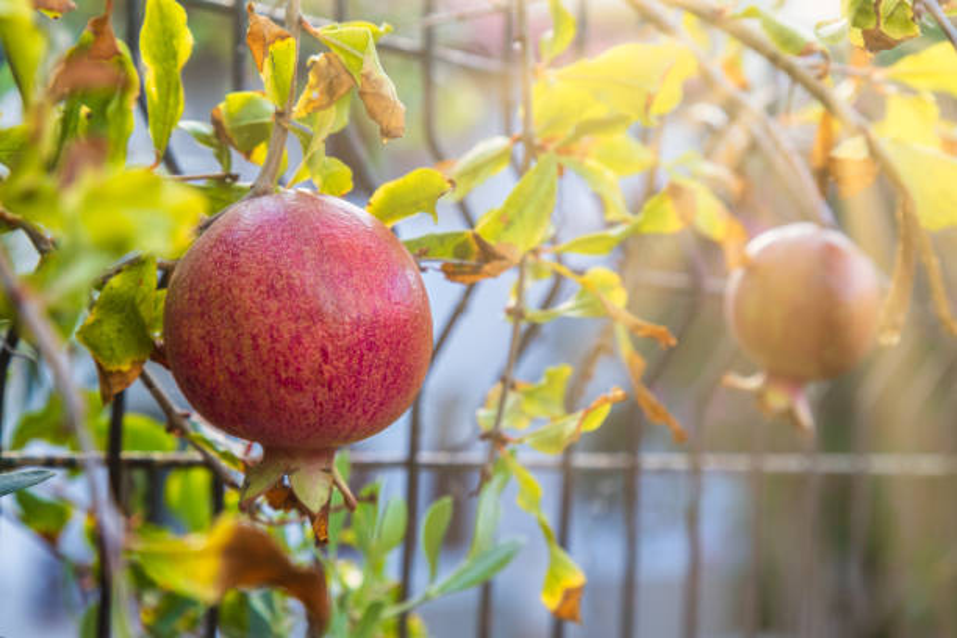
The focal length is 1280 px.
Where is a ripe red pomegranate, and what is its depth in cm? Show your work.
Location: (299, 326)
Opposite edges: (215, 225), (380, 429)
Apparent size = √((380 − 215)² + (429 − 225)²) = 262 px
True size ≈ 7.8 cm
Depth = focal length × true size ÷ apparent size = 1280 × 7.8 ÷ 262 = 38.1 cm
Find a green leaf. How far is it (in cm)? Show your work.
Location: (612, 88)
Opposite edges: (532, 110), (696, 63)
Apparent size = √((696 − 532)² + (110 − 63)²) = 171 px
True size ≈ 6.9 cm
Depth = focal length × true size ÷ apparent size = 1280 × 6.9 ÷ 171 = 51.6 cm
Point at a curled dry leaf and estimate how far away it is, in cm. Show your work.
Location: (232, 566)
Opposite edges: (132, 544), (327, 590)
Apparent size = √((327 − 132)² + (590 − 544)²) = 200 px
True size ≈ 4.6 cm
Depth = focal length × true size ÷ apparent size = 1280 × 4.6 ÷ 200 = 29.4 cm
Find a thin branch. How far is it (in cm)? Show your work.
Location: (510, 362)
Opposite edges: (490, 468), (526, 257)
Apparent size = √((526 − 490)² + (468 − 257)²) = 214 px
True size ≈ 8.7 cm
Depth = focal length × true size ÷ apparent size = 1280 × 8.7 ÷ 214 = 52.0 cm
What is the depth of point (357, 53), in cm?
39.3
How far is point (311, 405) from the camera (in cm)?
38.2
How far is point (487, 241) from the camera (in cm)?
45.5
